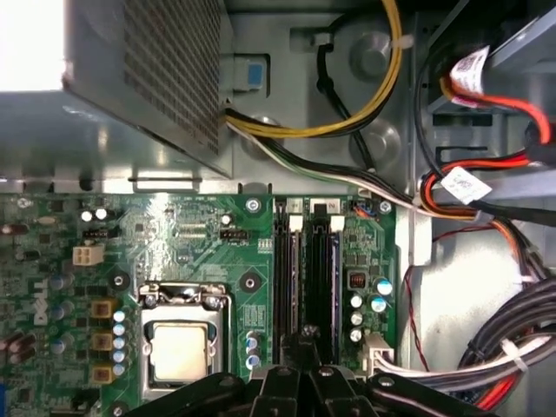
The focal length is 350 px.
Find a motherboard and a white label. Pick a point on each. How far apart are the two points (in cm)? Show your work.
Motherboard: at (135, 295), depth ≈ 19.3 cm
White label: at (462, 184), depth ≈ 11.8 cm
Gap in the image plane ≈ 15.4 cm
Depth gap = 19.3 - 11.8 = 7.5 cm
Total distance = √(gap in the image plane² + depth gap²) = √(15.4² + 7.5²) = 17.1 cm
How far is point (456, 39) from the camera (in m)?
0.131
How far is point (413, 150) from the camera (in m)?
0.195
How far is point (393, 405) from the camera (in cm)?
9.2
